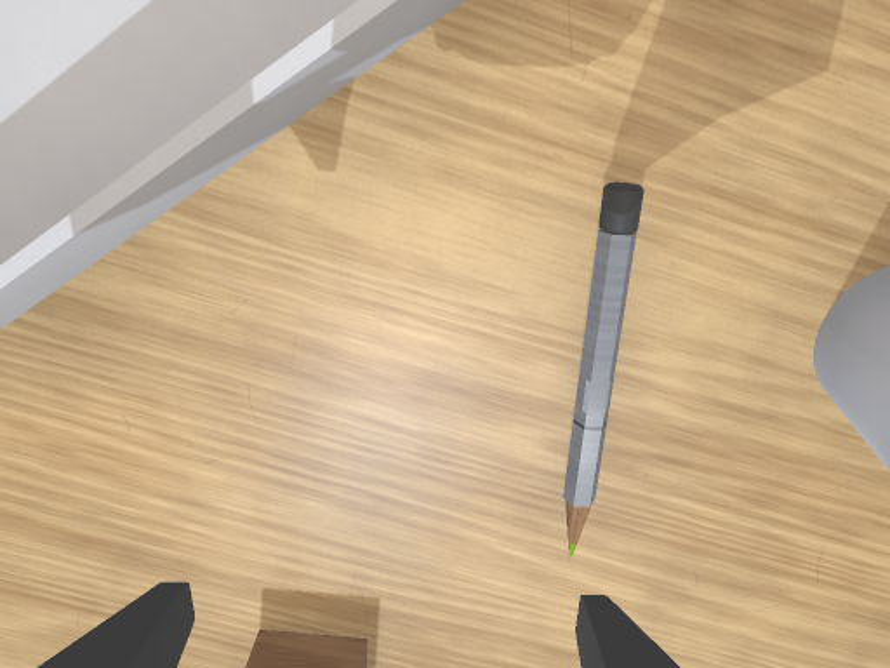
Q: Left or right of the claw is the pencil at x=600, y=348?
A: right
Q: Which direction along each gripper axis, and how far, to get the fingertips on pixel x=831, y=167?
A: 117 mm right / 63 mm up / 96 mm forward
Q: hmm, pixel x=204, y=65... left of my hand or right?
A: left
